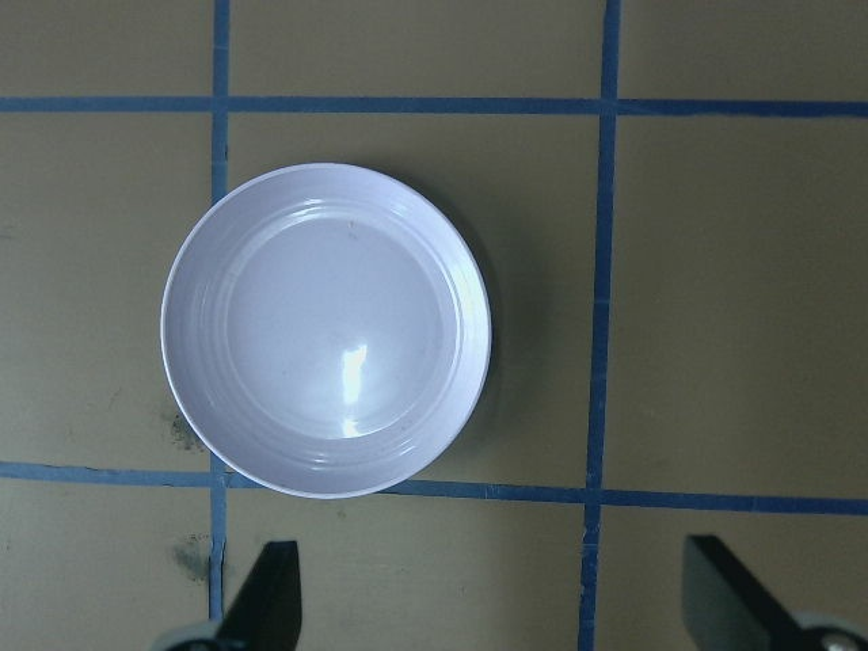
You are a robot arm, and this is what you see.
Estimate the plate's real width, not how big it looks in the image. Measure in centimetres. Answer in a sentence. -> My estimate is 20.0 cm.
